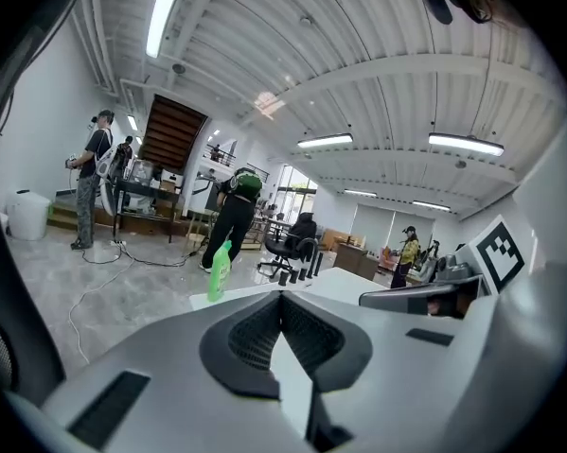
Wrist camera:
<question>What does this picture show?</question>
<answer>It shows a gripper's view of a large workshop-like room where several people are standing among furniture and equipment.</answer>
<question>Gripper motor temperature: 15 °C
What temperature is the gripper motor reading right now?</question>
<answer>The gripper motor is reading 15 °C.</answer>
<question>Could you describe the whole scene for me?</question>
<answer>This is a wide, fisheye view of a bright indoor workspace with white walls, a grey floor and a white ribbed ceiling with long lights. Several people are standing around the room among tables, chairs and equipment. In the foreground are the gripper's dark fingers and a white surface, with a green bottle just beyond.</answer>
<question>how far away is the bottle at pixel column 219, row 272 from the camera in this shot
Measure in m.</question>
<answer>0.46 m.</answer>
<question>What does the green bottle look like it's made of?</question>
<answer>Plastic, by the look of it.</answer>
